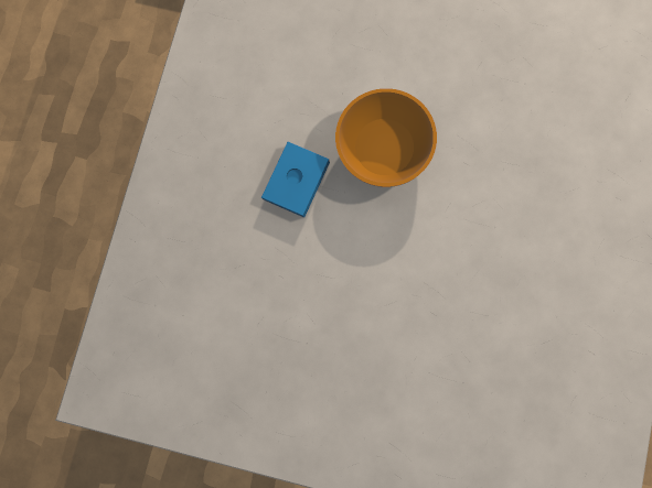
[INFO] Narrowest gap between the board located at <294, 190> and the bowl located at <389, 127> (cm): 1.8
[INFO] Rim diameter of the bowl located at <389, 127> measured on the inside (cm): 10.8
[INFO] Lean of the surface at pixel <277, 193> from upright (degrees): 90
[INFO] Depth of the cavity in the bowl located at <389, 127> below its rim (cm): 4.0
